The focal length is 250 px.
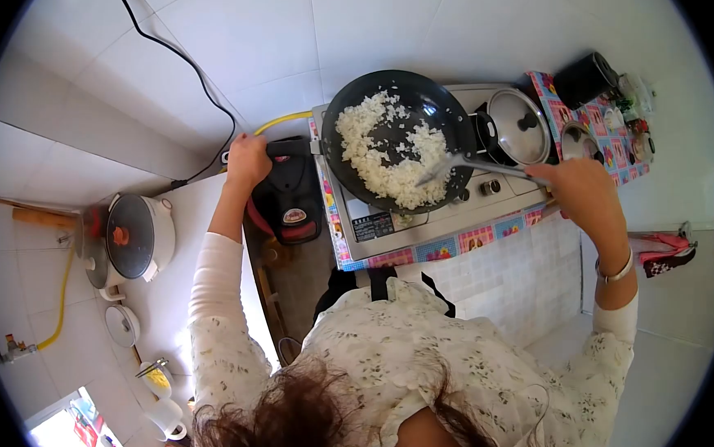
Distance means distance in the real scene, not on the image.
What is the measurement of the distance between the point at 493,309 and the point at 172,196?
68.70 inches

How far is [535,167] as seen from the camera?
25.6 centimetres

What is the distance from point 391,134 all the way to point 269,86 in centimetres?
46.6

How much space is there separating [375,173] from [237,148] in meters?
0.29

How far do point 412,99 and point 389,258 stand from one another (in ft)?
1.46

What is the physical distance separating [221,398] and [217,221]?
0.26 meters

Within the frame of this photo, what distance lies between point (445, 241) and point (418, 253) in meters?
0.10

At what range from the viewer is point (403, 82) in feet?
1.67

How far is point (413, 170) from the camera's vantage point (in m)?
0.54

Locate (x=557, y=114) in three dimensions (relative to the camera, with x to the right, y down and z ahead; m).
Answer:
(0.688, -0.368, 0.599)

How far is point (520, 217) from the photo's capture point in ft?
2.52

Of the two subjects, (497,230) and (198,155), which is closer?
(198,155)

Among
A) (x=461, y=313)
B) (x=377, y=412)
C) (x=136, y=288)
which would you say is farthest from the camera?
(x=461, y=313)

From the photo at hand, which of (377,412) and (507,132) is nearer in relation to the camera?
(377,412)

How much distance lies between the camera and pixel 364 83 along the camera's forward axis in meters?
0.50

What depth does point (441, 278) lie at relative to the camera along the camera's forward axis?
1.39 meters

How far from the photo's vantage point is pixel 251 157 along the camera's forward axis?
387mm

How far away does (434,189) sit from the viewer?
0.52m

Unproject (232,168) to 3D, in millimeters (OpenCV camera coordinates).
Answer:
(-212, -93, 388)

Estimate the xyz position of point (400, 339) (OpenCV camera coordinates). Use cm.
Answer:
(4.7, 12.2, 24.4)

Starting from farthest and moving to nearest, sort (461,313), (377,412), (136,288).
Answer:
(461,313), (136,288), (377,412)

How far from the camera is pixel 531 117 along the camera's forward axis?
0.52m
